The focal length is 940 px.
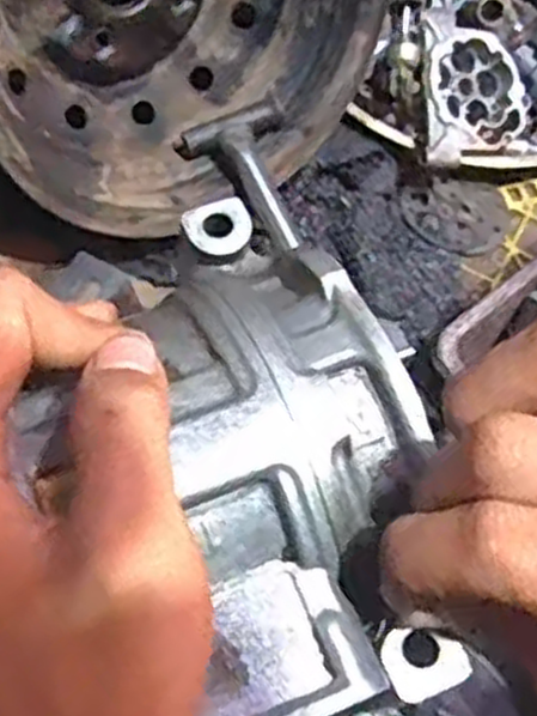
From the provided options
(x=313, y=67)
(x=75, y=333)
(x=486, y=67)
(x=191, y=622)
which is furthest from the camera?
(x=486, y=67)

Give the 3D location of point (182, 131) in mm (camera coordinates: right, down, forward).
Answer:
(-76, -202, 823)

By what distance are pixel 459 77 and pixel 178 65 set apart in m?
0.256

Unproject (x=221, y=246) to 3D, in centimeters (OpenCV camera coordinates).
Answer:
(-1.4, -3.3, 27.4)

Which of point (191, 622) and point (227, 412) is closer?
point (191, 622)

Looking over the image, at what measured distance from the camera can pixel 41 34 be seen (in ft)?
2.456

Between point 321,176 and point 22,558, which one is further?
point 321,176

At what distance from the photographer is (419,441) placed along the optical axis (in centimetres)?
24.0

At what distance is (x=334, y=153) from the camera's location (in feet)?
2.887

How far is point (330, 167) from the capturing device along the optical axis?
2.882 ft

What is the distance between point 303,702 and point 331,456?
0.057 meters

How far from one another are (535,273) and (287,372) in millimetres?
547

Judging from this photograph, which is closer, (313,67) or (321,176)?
(313,67)

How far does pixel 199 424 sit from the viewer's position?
22.8cm

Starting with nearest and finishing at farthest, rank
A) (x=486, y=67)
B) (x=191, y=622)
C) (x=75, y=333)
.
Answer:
(x=191, y=622)
(x=75, y=333)
(x=486, y=67)

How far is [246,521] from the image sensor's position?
23.0 centimetres

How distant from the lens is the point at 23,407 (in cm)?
23.2

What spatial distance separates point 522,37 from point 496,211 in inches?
6.72

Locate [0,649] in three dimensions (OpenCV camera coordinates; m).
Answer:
(-0.052, 0.056, 0.180)

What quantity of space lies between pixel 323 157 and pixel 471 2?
0.721ft

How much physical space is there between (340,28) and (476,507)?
0.637 metres

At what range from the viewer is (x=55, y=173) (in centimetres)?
74.3

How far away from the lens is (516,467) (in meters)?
0.200
